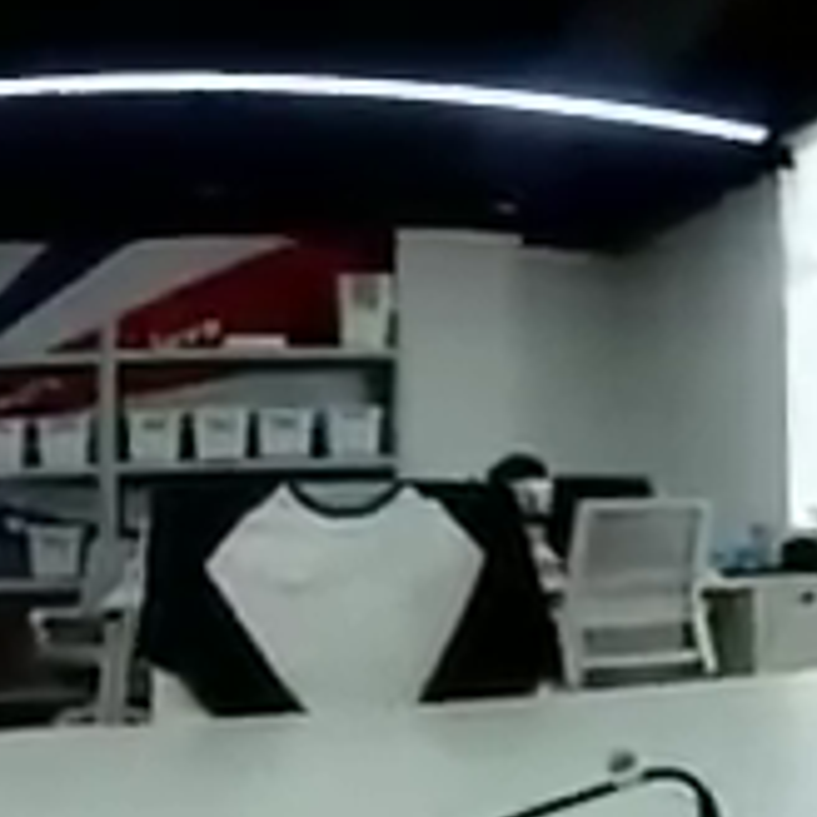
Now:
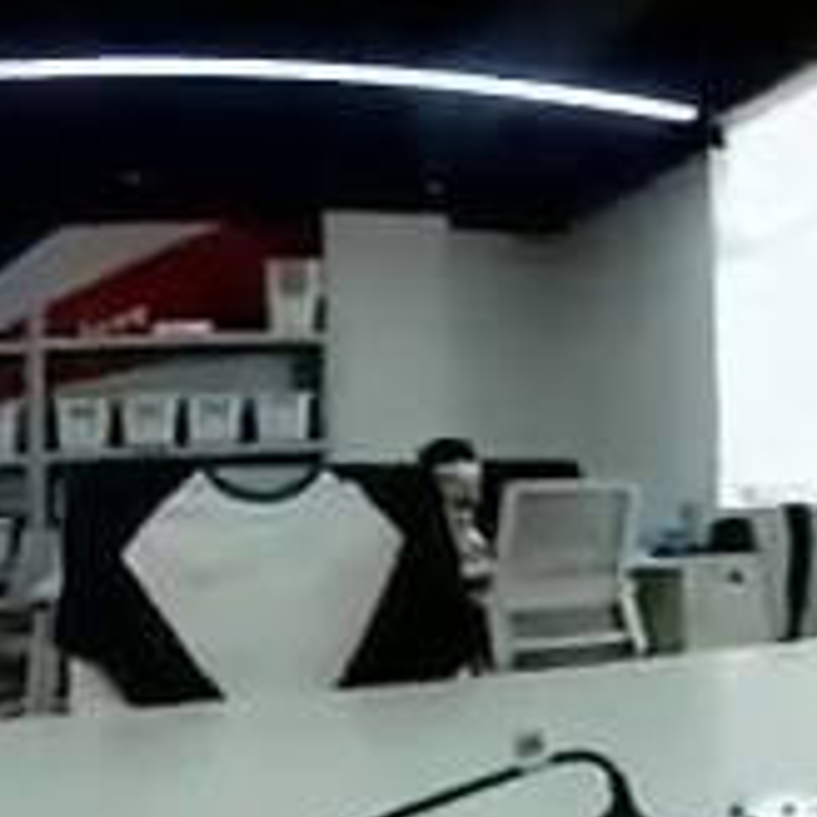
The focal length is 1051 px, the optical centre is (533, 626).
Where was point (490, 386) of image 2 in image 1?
[562, 403]
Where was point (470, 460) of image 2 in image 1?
[542, 477]
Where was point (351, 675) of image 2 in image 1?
[431, 689]
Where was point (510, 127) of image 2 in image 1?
[579, 146]
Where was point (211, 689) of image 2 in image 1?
[292, 701]
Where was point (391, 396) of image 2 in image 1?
[462, 412]
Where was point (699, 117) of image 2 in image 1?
[769, 137]
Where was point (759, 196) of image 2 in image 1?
out of view
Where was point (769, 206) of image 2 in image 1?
out of view
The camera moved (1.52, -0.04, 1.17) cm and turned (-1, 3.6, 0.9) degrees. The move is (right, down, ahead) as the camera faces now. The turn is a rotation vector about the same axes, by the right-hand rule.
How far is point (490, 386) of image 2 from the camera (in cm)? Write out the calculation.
Match in image 1: (562, 403)
Lens distortion: small
With the camera's turn undone = (562, 403) rotated by (1, -3.6, -0.9) degrees = (492, 384)
Parallax in x = 492 − 490 = 2 px, too small to triangulate
Depth by eye ≈ 544.7 cm
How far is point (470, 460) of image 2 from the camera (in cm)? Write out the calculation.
Match in image 1: (542, 477)
Lens distortion: small
With the camera's turn undone = (542, 477) rotated by (1, -3.6, -0.9) degrees = (473, 458)
Parallax in x = 473 − 470 = 3 px, too small to triangulate
Depth by eye ≈ 442.2 cm
